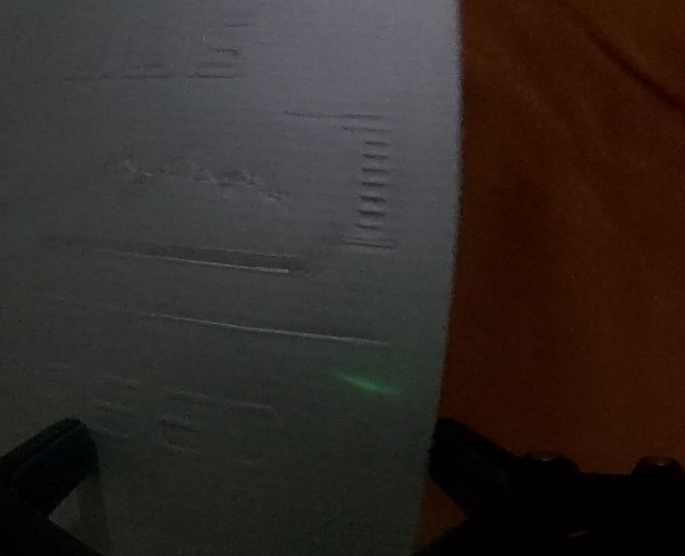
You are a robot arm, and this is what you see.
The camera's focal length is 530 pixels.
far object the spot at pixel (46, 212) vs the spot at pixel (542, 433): spot at pixel (542, 433)
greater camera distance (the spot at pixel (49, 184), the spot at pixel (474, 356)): spot at pixel (474, 356)
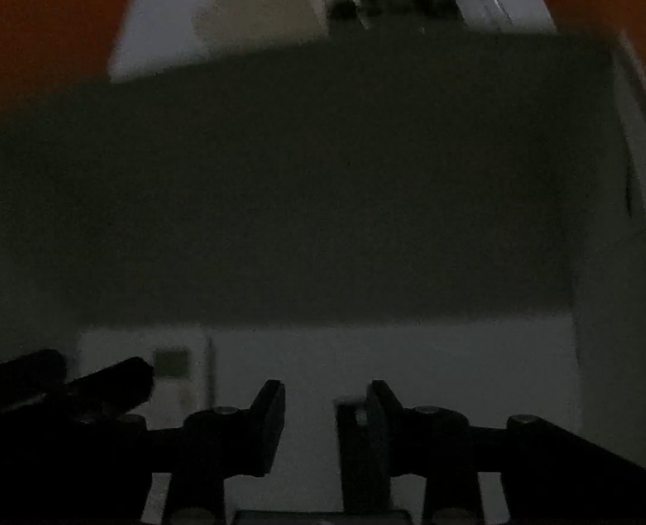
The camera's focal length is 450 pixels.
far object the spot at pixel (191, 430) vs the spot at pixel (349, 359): spot at pixel (349, 359)
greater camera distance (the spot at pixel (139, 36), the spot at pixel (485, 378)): spot at pixel (139, 36)
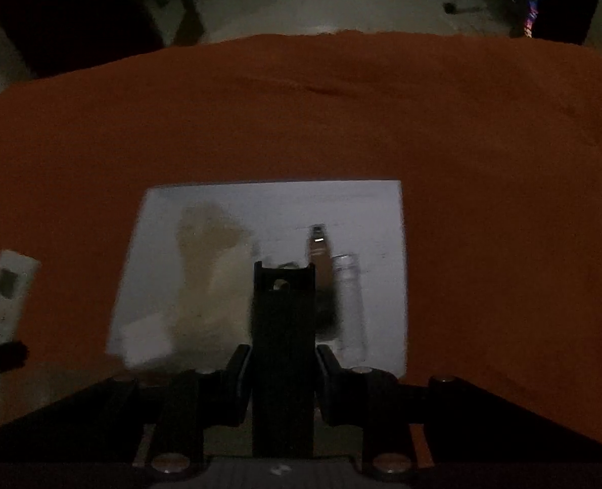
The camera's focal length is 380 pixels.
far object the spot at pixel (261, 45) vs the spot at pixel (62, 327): spot at pixel (261, 45)
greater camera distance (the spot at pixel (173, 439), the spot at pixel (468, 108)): spot at pixel (468, 108)
